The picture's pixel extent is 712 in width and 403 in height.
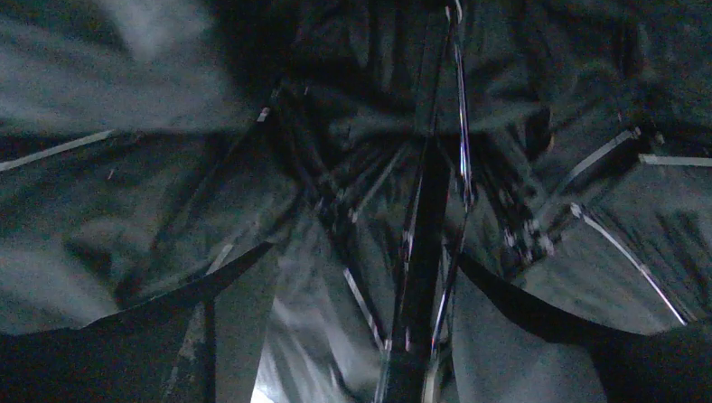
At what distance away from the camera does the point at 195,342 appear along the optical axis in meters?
0.08

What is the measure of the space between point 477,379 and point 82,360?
0.08 metres

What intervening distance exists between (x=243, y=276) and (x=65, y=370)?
6.0 cm

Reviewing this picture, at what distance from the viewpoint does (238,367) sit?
0.11 metres

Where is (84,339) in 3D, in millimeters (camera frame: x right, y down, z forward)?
(-36, 18, 53)

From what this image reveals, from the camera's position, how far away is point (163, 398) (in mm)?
71

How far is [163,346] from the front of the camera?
7.1 centimetres

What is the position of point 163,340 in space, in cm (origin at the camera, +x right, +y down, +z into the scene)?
(-3.4, 2.5, 7.1)

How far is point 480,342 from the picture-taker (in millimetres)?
90

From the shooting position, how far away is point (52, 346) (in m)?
0.05

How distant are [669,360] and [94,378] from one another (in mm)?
70

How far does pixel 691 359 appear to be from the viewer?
34mm

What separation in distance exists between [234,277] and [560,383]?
0.08m

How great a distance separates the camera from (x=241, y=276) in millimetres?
110

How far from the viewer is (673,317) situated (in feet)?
0.80

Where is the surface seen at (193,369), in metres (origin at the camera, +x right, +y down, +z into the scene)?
(-0.034, 0.035, 0.082)
